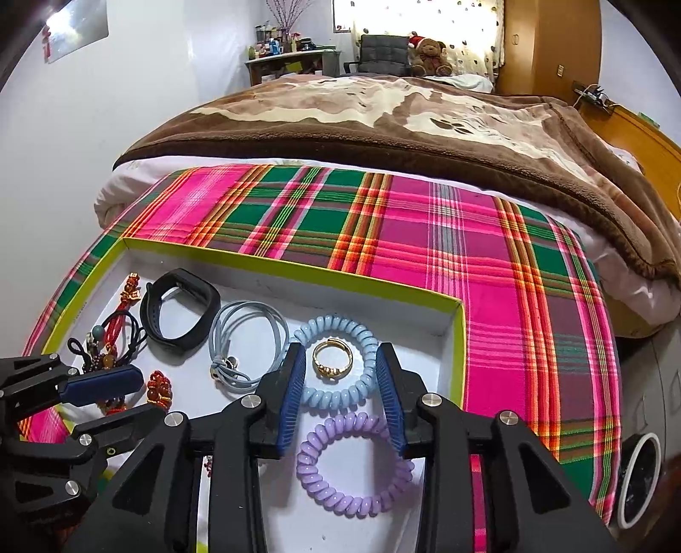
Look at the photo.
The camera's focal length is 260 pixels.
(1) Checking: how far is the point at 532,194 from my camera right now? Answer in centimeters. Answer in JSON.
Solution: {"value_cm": 30}
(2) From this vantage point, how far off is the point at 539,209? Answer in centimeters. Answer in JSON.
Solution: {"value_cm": 29}
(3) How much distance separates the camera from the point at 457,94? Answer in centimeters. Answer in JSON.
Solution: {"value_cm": 101}
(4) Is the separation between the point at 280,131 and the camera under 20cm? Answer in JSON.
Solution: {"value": false}
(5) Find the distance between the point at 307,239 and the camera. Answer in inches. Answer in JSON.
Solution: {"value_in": 8}
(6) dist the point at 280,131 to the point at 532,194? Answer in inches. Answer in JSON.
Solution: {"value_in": 17}
